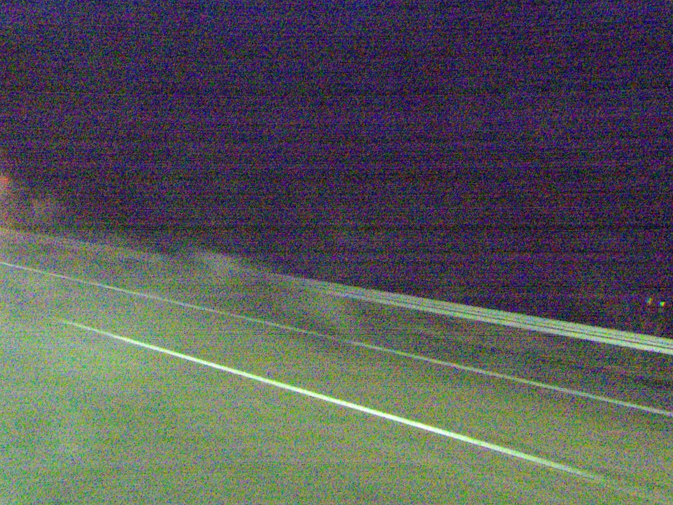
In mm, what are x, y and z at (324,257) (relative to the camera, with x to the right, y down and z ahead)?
(-455, 169, 20057)

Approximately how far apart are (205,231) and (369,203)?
8650 millimetres

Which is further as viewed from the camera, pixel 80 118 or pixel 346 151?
pixel 80 118

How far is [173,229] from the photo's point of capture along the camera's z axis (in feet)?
126

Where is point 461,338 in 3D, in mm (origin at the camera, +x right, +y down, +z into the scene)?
(2869, 1921, 12769)

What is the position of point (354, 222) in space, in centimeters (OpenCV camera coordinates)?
(70, -114, 2148)

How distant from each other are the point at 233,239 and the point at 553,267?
12.5 meters

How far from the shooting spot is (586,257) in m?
18.4

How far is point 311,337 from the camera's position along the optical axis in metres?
10.2

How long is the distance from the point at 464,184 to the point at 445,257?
2672 mm

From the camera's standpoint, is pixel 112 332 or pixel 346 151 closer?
pixel 112 332

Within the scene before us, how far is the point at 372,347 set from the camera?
9.76 meters

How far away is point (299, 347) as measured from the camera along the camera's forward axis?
8.64 m

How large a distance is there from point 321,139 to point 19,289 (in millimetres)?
12772

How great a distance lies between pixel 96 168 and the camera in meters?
31.4

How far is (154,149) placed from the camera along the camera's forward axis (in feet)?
80.5

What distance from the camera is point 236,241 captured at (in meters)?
23.2

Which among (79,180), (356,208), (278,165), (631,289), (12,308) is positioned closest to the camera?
(12,308)

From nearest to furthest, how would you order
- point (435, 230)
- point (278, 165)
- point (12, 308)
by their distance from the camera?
point (12, 308) → point (435, 230) → point (278, 165)

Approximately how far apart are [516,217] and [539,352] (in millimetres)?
7519

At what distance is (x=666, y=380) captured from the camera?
10762 mm

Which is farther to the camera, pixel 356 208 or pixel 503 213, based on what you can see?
pixel 356 208

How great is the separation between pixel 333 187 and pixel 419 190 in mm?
3463
